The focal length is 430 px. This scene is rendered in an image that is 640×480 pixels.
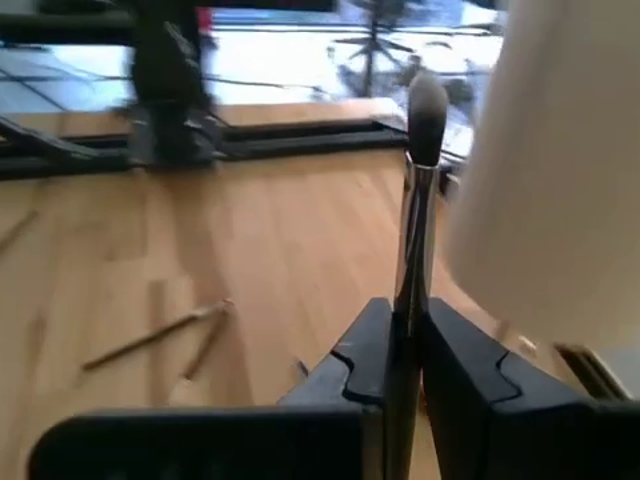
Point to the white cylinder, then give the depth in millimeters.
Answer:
(602, 175), 183 millimeters

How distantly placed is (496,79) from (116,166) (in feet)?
1.851

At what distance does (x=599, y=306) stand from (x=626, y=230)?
50mm

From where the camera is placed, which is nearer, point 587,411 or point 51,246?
point 587,411

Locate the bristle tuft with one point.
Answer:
(427,104)

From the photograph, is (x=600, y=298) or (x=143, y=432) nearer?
(x=143, y=432)

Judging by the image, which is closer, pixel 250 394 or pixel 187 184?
pixel 250 394

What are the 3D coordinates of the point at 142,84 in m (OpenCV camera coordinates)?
(-0.222, -0.196, 0.572)

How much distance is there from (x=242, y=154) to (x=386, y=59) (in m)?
2.524

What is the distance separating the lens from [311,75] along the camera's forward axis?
2913 mm

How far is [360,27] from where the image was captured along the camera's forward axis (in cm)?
316.9

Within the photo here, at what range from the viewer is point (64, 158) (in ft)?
2.019

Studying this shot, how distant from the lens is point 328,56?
10.348 ft

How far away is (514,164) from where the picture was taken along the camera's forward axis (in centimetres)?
20.8

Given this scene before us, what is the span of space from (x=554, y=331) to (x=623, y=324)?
0.039 meters

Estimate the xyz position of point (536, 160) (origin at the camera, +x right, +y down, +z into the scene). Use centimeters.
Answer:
(10.4, -3.8, 19.8)

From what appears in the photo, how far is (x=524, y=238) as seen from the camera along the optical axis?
219 mm

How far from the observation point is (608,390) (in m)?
0.389

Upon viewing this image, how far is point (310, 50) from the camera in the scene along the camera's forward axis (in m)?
3.229
